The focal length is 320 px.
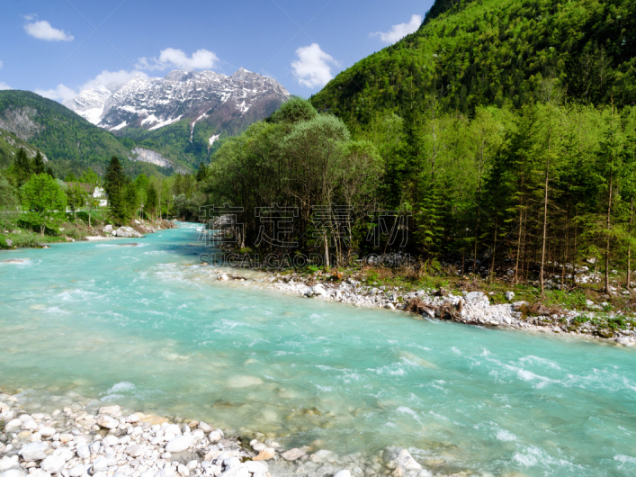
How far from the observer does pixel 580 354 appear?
11609 mm

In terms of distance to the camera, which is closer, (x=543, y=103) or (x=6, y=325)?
(x=6, y=325)

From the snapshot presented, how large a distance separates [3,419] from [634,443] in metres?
13.0

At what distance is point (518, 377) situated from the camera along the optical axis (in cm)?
969

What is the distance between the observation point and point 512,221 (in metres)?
18.3

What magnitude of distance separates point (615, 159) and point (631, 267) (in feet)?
20.5

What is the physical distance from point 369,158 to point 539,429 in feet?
59.6

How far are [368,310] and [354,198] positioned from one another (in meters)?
9.96

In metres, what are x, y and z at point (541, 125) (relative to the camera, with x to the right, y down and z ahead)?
(11.17, -5.66, 16.31)

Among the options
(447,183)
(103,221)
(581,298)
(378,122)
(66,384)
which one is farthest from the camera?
(103,221)

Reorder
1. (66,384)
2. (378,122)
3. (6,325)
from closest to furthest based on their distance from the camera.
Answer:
(66,384) → (6,325) → (378,122)

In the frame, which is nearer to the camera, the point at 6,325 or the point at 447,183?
the point at 6,325

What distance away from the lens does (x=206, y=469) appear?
5.10 m

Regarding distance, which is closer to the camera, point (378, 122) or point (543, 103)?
point (543, 103)

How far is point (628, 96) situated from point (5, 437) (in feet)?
203

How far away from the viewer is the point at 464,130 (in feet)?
94.7

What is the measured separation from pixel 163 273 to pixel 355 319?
1594 cm

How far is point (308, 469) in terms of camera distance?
547 centimetres

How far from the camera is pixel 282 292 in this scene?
62.7ft

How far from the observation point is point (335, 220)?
22941 mm

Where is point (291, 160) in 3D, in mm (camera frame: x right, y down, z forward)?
(-2254, -6360, 25606)

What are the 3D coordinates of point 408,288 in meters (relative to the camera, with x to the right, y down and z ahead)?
(5.04, 2.78, 17.90)

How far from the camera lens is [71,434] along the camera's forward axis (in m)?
5.74
